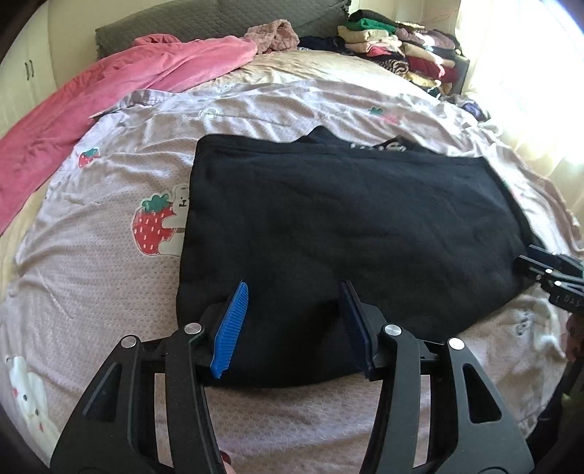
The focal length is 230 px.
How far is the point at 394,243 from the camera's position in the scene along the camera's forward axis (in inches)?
5.65

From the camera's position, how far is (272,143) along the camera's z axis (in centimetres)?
21.5

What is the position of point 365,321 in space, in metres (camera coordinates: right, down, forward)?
(0.029, 0.034, 0.079)

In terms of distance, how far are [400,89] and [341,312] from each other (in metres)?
0.840

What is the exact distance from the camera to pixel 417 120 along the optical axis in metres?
0.345

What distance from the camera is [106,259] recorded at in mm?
152

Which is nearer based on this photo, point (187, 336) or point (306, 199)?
point (187, 336)

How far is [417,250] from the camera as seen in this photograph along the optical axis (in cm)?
14.2

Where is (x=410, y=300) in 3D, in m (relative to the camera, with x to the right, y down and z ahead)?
(0.074, 0.043, 0.122)

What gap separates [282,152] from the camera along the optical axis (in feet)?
0.692

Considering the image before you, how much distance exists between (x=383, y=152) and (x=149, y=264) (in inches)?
10.54

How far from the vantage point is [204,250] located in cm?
13.6

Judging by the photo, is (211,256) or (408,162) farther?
(408,162)

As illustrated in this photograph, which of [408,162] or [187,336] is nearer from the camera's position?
[187,336]

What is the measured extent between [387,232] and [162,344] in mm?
149

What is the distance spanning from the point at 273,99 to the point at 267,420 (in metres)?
0.399

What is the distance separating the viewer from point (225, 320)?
0.266ft

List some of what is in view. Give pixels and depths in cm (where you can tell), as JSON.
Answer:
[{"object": "black garment", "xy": [347, 226], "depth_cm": 15.1}, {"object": "pink blanket", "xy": [110, 91]}]
